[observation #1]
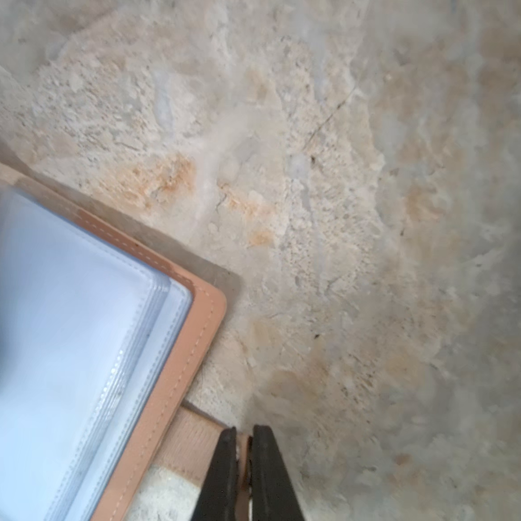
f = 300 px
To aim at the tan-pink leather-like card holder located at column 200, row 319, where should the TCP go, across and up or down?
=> Approximately 0.5 inches left and 1.1 inches up.
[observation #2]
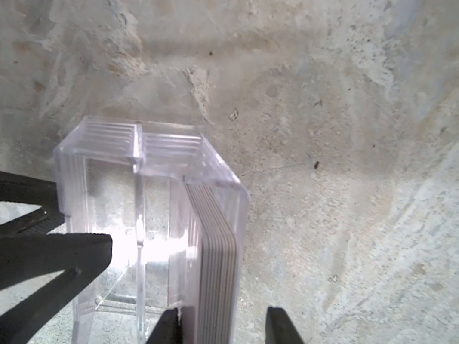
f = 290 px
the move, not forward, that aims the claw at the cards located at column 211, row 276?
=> Translate 0.1 inches left and 1.2 inches up.
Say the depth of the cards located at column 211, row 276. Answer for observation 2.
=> 2.9 inches.
